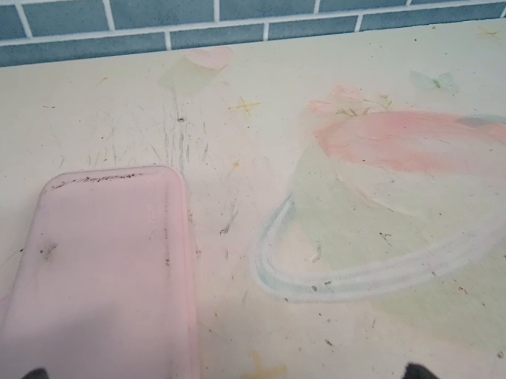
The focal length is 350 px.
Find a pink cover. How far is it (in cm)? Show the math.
Location: (101, 304)
Edge pixels: (2, 324), (195, 313)
Size in pixels = √((195 - 2)² + (324 - 313)²) = 193 px
True size ≈ 8.9 cm
Distance = focal length × true size / size in pixels = 350 × 8.9 / 193 = 16.1 cm
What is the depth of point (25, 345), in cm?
15.9
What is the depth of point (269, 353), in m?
0.185
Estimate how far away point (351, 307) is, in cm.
20.1
